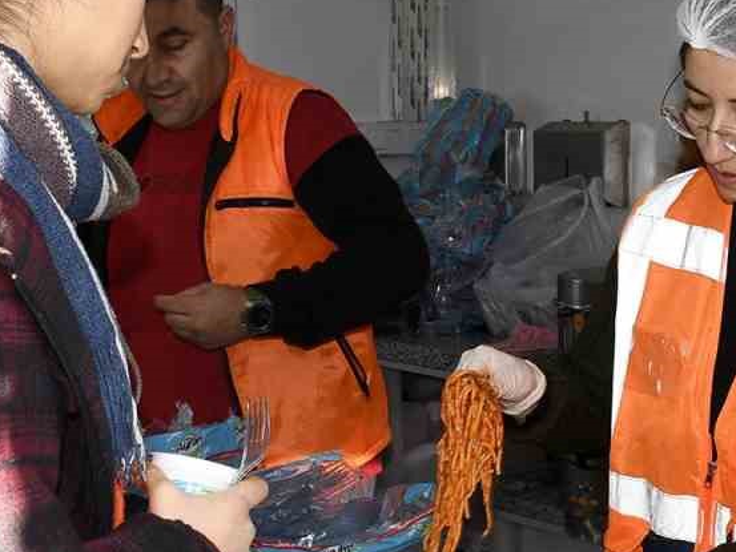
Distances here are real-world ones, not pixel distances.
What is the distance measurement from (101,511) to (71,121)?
376mm

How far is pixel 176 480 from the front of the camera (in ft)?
5.79

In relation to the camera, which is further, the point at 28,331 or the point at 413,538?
the point at 413,538

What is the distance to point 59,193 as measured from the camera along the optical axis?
5.32 ft

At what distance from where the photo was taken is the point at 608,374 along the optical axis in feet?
9.59

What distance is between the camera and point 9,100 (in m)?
1.54

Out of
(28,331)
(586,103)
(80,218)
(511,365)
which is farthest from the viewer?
(586,103)

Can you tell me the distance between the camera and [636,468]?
275 centimetres

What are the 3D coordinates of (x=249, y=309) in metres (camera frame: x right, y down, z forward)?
(-0.27, 0.08, 3.82)

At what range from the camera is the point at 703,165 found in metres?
2.87

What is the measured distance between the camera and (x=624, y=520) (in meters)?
2.76

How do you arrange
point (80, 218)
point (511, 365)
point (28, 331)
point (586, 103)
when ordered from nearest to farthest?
point (28, 331) → point (80, 218) → point (511, 365) → point (586, 103)

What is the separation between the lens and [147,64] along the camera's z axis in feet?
13.6

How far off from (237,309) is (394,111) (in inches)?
112

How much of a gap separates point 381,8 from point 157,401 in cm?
271

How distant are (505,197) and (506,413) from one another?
10.7 ft

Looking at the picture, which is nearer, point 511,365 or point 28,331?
point 28,331

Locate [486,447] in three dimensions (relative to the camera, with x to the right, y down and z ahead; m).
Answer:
(0.19, 0.28, 2.62)

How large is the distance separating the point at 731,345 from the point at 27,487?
1.56m

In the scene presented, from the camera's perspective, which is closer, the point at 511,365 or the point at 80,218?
the point at 80,218

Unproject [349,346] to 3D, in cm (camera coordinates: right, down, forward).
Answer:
(-4, 18, 410)

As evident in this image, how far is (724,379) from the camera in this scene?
2.64m

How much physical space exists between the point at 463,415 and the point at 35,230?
125 cm
